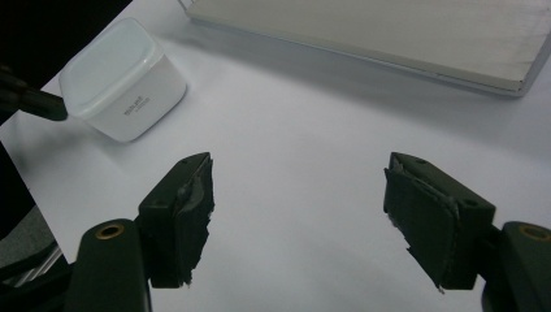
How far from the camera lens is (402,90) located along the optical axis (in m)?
0.229

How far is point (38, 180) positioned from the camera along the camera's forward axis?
346 millimetres

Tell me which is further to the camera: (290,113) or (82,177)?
(82,177)

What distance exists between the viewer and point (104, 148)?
0.330 meters

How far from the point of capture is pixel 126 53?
0.285 meters

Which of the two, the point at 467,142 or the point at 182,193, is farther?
the point at 467,142

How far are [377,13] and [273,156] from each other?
0.162 metres

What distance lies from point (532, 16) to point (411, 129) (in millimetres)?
115

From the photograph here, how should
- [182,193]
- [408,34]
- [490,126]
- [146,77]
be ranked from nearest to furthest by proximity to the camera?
1. [182,193]
2. [490,126]
3. [408,34]
4. [146,77]

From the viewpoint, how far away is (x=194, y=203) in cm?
8.0

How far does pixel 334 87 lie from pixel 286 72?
0.057 meters

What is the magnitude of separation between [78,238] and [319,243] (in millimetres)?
239

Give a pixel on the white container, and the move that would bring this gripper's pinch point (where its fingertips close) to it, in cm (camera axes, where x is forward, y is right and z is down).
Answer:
[124, 81], offset (15.6, -15.3, -7.8)

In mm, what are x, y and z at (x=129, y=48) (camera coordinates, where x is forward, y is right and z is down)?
(287, -149, -109)

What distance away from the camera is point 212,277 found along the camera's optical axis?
21.3 centimetres

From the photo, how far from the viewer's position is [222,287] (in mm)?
206

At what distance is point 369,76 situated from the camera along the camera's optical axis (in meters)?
0.247

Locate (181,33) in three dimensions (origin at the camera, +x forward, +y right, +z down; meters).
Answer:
(0.394, -0.131, -0.172)
